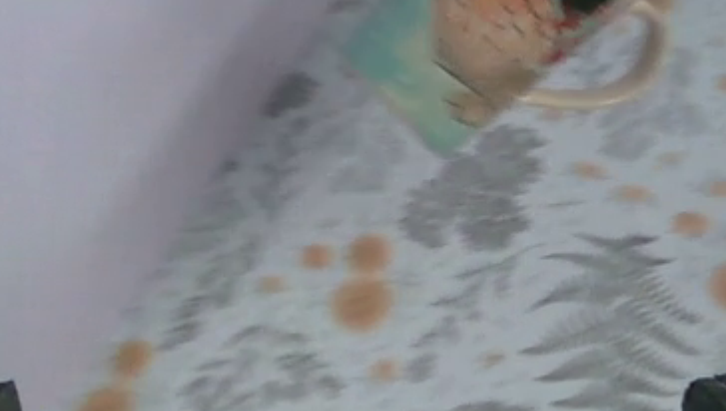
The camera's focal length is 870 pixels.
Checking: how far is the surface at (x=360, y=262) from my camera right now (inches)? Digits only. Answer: 23.8
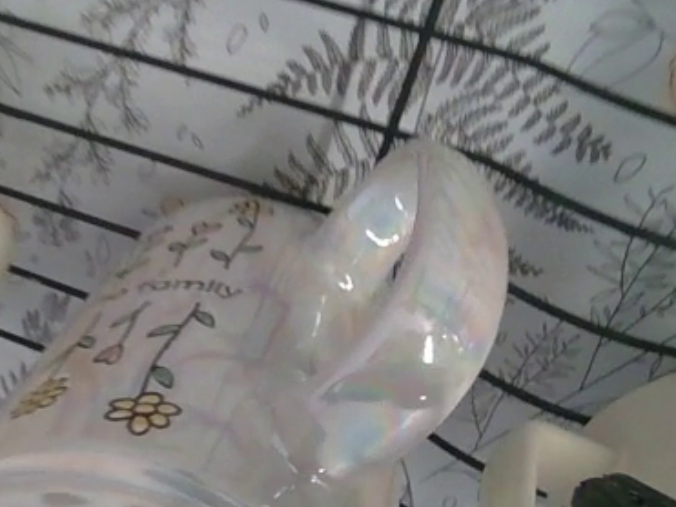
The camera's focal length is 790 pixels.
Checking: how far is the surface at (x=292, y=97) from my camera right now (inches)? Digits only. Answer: 8.9
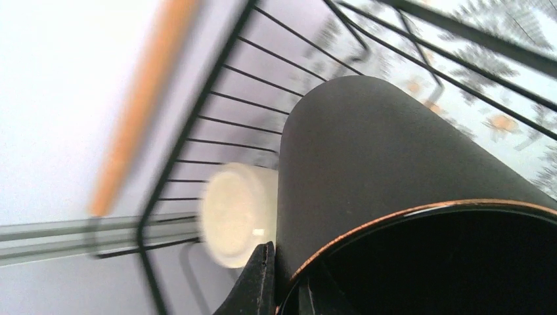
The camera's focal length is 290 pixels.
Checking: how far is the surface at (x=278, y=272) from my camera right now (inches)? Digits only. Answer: 3.0
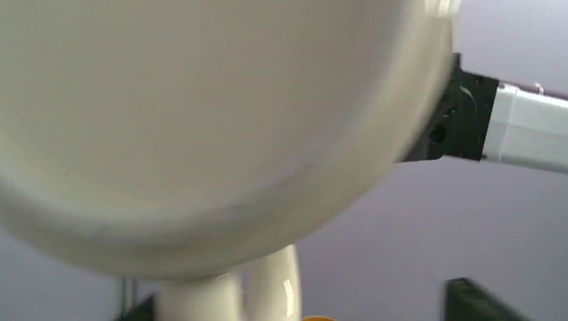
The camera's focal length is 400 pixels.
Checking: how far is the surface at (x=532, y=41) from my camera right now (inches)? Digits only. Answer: 24.5
